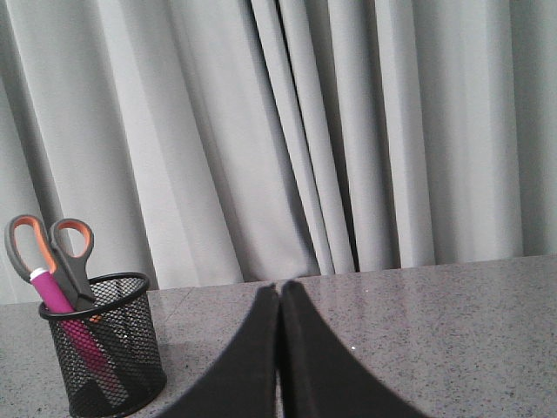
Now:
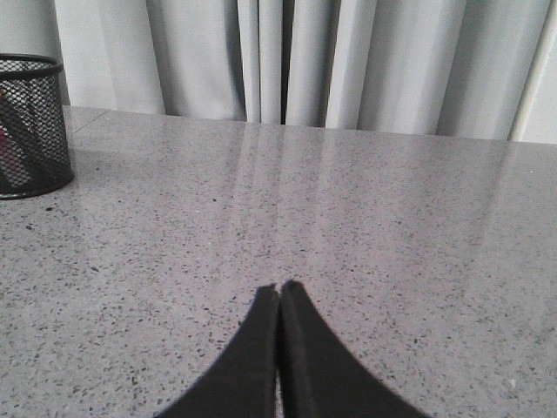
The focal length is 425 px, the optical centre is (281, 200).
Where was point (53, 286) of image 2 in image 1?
out of view
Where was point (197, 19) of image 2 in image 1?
[260, 192]
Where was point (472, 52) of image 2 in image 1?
[537, 167]
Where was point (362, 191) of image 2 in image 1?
[459, 351]
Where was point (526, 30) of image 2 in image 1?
out of view
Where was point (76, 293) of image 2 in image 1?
out of view
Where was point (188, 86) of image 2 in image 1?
[261, 250]
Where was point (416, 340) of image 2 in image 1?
out of view
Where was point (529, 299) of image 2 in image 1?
out of view
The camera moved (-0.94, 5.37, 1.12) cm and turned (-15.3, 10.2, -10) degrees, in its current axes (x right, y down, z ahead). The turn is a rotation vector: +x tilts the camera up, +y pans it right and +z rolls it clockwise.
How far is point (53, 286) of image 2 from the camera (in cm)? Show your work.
Same point in image 1: out of view, so can't triangulate
Depth ≈ 24.4 cm
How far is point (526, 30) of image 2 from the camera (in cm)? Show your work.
Same point in image 1: out of view, so can't triangulate
Depth ≈ 55.4 cm
